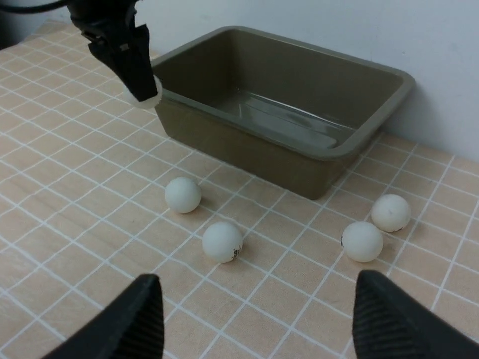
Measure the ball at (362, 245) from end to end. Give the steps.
Real size ~ 3.9 cm
Opposite edges: (362, 221), (362, 262)
Size in pixels = 262 - 221 = 41 px
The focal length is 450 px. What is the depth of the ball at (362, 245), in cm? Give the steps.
Distance from the camera = focal length * real size / size in pixels = 450 * 3.9 / 41 = 42.8 cm
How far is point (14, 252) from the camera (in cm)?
46.1
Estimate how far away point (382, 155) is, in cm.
58.9
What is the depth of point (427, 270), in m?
0.445
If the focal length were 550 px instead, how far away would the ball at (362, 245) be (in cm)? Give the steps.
Distance from the camera = focal length * real size / size in pixels = 550 * 3.9 / 41 = 52.3 cm
